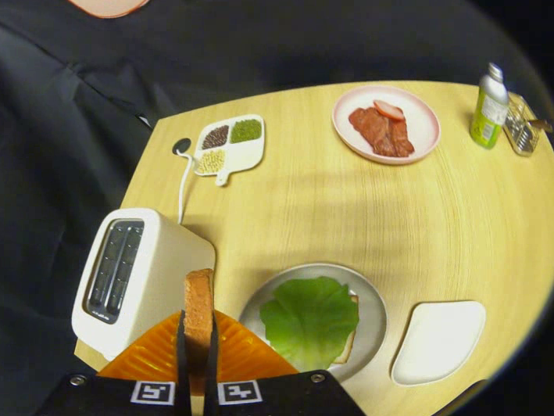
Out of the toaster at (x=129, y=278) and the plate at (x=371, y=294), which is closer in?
the toaster
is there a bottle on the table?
yes, a green and white one
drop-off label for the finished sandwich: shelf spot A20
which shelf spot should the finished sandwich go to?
it should go to shelf spot A20.
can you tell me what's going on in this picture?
a gripper is holding a slice of bread over a table with a toaster, a plate with lettuce on bread, a plate of meat and a few other kitchen items.
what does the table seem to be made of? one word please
wood
